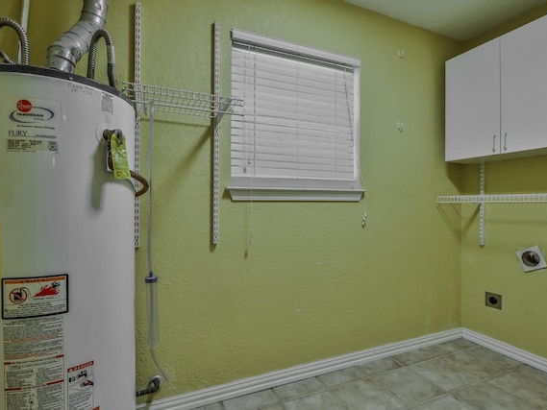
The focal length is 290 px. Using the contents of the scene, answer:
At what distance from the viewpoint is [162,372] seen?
55.9 inches

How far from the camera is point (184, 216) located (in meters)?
1.48

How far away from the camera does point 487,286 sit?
220 centimetres

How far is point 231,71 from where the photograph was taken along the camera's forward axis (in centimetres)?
158

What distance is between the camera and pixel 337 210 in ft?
6.15

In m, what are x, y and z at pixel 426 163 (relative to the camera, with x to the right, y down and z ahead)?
(1.16, -0.31, 2.20)

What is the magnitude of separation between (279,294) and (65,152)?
50.8 inches

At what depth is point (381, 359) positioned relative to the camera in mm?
1978

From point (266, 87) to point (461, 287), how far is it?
219 cm

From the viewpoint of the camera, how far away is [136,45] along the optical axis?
137cm

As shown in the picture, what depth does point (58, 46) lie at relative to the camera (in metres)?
1.03

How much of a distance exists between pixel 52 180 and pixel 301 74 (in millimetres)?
1479

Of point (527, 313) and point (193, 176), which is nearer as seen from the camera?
point (193, 176)

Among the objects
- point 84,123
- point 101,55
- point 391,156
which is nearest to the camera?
point 84,123

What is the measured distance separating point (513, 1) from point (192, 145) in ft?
7.36

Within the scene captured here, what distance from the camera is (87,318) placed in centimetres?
87

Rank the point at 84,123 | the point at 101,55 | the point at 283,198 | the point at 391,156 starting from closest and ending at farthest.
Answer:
1. the point at 84,123
2. the point at 101,55
3. the point at 283,198
4. the point at 391,156

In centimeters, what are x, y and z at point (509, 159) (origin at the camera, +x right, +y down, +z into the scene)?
(169, -32, 208)

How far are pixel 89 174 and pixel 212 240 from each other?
77 cm

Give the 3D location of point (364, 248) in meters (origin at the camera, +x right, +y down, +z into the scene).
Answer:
(0.62, 0.30, 1.97)

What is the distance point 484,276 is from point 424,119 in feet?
4.22

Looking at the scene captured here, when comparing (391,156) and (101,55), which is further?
(391,156)
